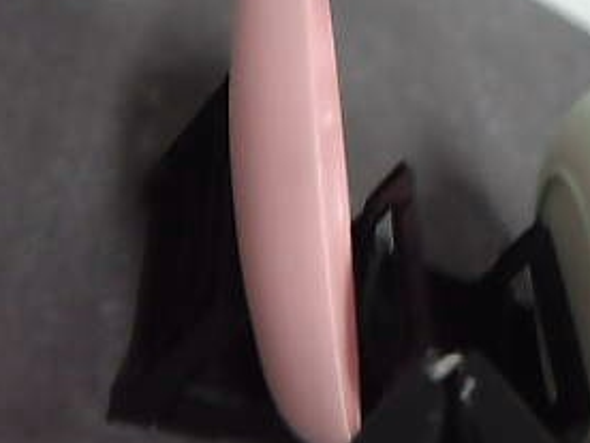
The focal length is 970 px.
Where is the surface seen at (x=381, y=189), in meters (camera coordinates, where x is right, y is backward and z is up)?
(0.038, -0.435, 0.014)

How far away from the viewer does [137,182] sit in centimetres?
43.9

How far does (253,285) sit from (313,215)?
3.0 centimetres

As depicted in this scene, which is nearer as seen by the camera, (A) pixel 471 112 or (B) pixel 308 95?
(B) pixel 308 95

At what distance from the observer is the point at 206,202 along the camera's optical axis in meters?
0.376

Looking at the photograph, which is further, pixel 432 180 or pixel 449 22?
pixel 449 22

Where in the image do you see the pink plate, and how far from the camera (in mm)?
(289, 185), 266 mm

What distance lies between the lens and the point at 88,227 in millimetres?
411

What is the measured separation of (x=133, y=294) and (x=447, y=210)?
8.58 inches

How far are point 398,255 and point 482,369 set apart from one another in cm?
28.2

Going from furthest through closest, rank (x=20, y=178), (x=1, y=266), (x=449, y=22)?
(x=449, y=22)
(x=20, y=178)
(x=1, y=266)

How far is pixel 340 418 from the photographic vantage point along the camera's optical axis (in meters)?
0.291

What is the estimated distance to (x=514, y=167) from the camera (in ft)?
2.060

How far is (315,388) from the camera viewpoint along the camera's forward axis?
28.4 cm

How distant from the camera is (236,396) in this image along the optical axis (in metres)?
0.370

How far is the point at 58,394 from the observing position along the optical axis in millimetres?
362

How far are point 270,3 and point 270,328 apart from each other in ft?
0.309

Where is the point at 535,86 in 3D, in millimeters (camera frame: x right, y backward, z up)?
(181, -717, 102)
